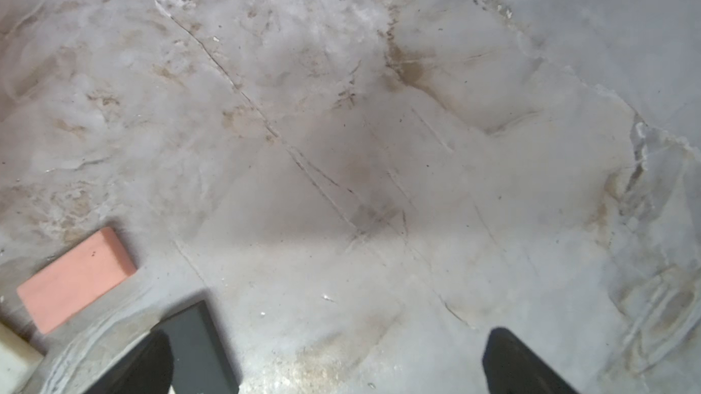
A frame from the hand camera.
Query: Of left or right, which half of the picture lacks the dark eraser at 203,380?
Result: Right.
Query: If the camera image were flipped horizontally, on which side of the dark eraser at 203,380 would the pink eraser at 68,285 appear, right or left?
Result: Right.
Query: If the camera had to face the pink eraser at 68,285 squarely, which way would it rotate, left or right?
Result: Left.
